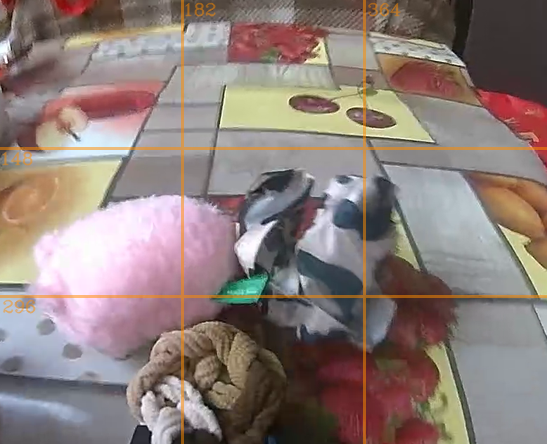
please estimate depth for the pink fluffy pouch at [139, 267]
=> roughly 13.2 cm
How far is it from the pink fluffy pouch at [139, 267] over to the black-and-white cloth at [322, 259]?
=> roughly 5.7 cm
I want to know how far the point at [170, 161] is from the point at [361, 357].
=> roughly 16.9 cm
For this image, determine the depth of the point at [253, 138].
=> roughly 29.0 cm
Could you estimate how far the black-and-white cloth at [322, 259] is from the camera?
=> roughly 13.3 cm
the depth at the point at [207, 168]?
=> roughly 25.5 cm
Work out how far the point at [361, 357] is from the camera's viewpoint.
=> roughly 15.3 cm
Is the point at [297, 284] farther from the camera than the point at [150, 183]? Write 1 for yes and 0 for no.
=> 0
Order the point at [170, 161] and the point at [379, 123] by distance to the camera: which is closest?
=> the point at [170, 161]
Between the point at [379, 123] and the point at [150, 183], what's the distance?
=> roughly 18.4 cm
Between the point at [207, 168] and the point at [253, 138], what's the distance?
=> roughly 5.0 cm
